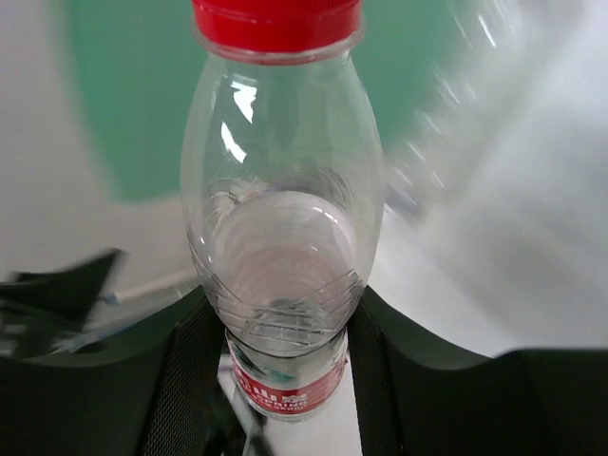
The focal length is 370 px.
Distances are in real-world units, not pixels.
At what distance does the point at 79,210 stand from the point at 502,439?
0.76m

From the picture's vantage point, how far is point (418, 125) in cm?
34.4

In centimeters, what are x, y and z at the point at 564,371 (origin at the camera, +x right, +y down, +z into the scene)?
(2.3, 1.2, 3.2)

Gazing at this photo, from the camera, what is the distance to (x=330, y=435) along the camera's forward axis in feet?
2.00

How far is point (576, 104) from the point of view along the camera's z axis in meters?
0.24

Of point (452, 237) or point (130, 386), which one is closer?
point (130, 386)

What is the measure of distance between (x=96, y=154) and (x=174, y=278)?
1.306 ft

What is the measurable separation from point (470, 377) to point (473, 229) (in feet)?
1.02

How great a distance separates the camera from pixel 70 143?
584mm

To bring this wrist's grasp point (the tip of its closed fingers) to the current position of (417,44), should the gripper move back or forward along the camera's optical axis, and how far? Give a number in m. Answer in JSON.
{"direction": "forward", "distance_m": 0.111}

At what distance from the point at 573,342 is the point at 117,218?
0.73m

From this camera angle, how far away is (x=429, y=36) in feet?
0.87

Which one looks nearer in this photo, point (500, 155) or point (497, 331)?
point (500, 155)

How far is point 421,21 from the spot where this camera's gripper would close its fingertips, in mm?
209

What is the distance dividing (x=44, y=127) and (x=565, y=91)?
64.1 centimetres

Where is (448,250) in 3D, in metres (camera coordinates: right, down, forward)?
(0.137, 0.016, 0.352)

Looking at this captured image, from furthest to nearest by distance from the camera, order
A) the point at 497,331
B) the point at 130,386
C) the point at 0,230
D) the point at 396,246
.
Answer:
the point at 0,230, the point at 396,246, the point at 497,331, the point at 130,386

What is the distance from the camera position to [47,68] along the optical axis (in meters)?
0.50

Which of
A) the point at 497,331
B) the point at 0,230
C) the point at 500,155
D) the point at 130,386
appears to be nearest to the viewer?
the point at 130,386

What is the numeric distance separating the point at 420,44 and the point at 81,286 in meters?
0.38

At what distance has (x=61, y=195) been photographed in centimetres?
62.7

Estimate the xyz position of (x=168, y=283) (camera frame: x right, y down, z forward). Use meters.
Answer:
(-0.338, 0.124, 0.923)

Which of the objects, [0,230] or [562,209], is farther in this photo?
[0,230]

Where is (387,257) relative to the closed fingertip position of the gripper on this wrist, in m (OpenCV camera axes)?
(0.100, 0.011, 0.271)

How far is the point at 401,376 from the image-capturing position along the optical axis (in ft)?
0.20

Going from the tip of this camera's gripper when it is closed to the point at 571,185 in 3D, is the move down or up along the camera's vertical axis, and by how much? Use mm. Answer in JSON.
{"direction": "up", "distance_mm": 50}

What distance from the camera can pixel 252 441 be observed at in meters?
0.89
